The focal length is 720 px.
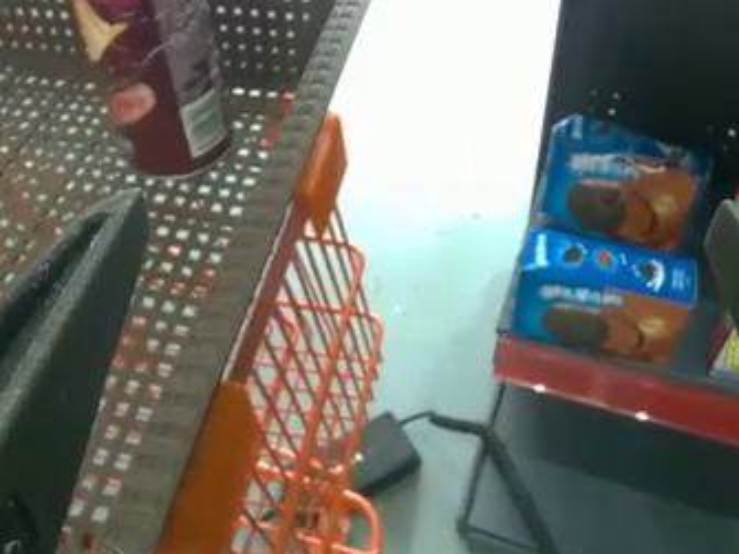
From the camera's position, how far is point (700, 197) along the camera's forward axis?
671 mm

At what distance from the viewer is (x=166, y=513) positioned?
0.214 metres

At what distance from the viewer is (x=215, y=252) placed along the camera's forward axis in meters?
0.362

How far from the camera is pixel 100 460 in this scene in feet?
0.985

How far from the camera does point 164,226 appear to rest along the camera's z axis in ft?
1.227

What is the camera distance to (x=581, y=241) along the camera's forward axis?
1.937 feet

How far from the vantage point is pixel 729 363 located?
59.1 cm
